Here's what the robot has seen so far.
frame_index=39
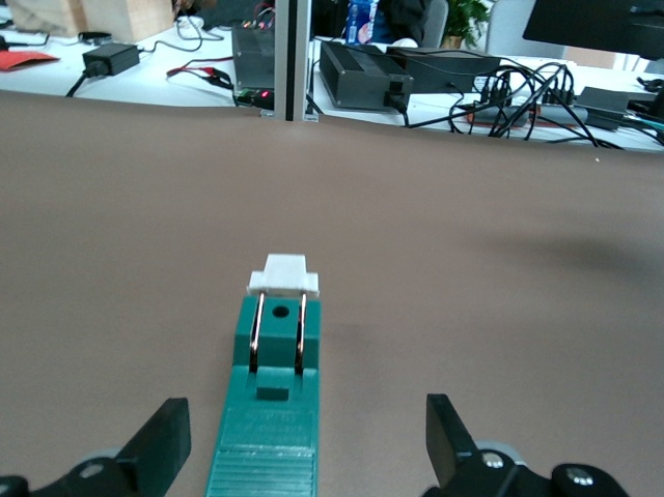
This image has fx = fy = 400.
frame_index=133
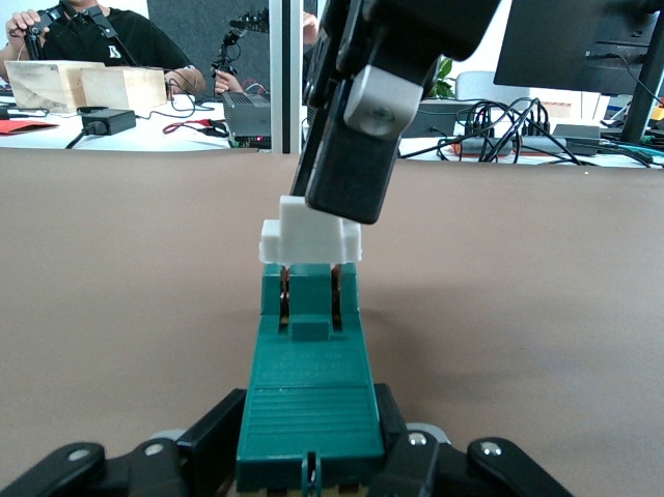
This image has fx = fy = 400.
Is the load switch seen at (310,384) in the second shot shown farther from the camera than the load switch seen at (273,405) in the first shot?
No
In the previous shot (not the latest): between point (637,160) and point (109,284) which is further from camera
point (637,160)
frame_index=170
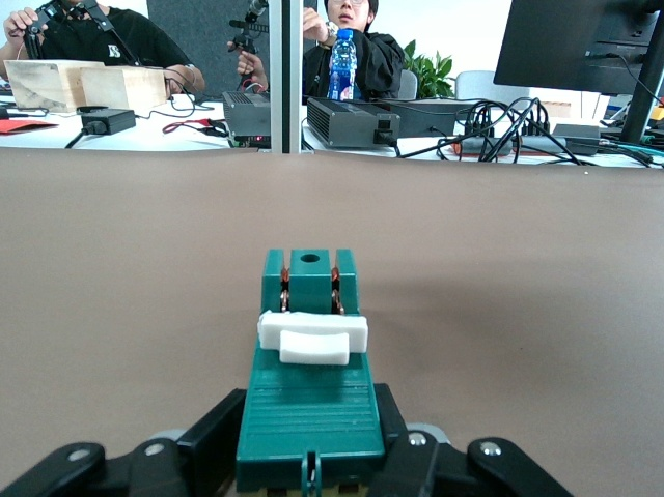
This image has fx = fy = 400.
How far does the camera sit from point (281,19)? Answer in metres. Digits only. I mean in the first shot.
0.453
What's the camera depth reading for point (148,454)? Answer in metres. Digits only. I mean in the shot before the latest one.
0.107
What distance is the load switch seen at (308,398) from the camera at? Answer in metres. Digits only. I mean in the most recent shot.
0.129
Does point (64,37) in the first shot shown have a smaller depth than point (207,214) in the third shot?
No
